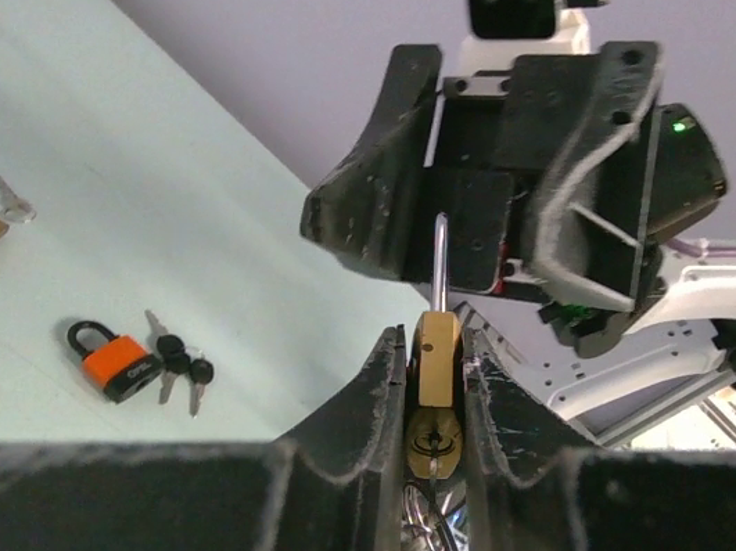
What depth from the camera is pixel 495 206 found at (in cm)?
22.7

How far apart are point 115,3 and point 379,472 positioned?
3.225 ft

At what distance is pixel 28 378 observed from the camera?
1.539ft

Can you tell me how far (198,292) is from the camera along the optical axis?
611 millimetres

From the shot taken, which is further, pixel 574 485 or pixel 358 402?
pixel 358 402

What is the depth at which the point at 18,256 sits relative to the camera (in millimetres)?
526

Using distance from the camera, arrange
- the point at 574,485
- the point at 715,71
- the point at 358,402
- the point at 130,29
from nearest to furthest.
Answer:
the point at 574,485, the point at 358,402, the point at 715,71, the point at 130,29

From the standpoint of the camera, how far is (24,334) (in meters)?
0.487

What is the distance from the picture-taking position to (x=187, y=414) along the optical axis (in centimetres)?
52.2

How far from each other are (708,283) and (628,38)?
1.270 feet

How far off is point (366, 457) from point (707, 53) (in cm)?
71.9

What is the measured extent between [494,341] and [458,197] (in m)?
0.658

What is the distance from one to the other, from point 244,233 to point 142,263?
0.448 ft

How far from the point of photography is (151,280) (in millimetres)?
587

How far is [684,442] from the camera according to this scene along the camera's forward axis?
37.31 inches

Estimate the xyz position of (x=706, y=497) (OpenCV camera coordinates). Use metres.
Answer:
(0.019, 0.012, 0.031)

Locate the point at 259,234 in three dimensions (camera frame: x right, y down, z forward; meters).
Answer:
(-0.122, -0.048, 0.715)

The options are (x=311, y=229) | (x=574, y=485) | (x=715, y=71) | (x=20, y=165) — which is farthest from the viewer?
(x=715, y=71)

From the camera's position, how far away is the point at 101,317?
534 millimetres

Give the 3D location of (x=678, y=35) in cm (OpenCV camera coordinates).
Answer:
(34.8, -27.1, 62.4)

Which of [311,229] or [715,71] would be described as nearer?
[311,229]

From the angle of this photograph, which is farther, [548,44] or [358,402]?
[548,44]

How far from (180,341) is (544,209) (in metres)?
0.455
